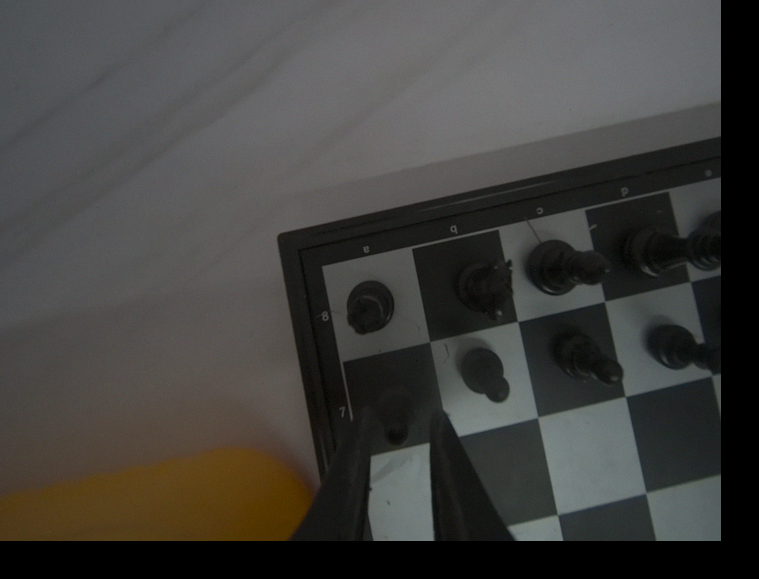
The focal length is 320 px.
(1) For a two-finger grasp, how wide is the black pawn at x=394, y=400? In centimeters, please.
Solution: 1.5cm
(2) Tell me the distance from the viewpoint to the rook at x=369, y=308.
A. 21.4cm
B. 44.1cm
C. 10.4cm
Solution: C.
